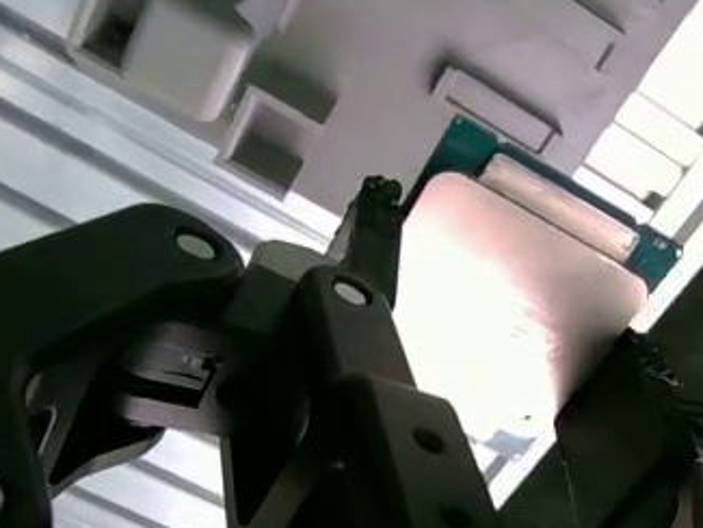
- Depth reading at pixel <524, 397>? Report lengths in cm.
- 15.1 cm
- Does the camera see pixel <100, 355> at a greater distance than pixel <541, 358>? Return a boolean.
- false
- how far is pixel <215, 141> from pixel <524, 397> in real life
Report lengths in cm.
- 28.8 cm
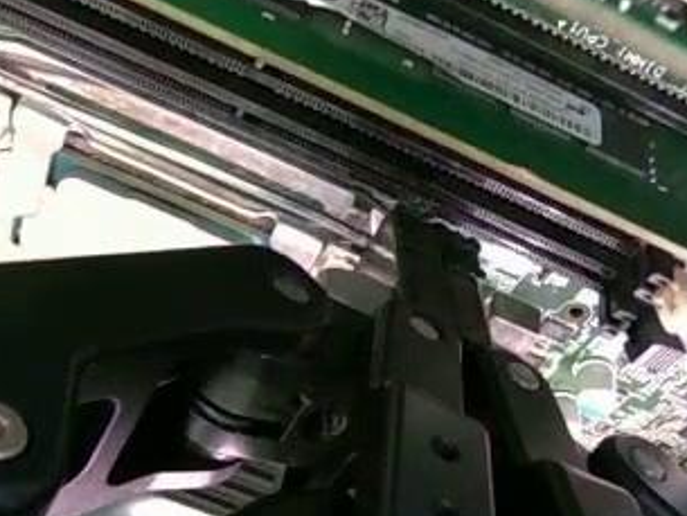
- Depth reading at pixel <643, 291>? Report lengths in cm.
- 14.5 cm
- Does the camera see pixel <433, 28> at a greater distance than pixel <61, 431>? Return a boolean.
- true
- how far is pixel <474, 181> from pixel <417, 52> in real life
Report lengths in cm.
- 4.0 cm
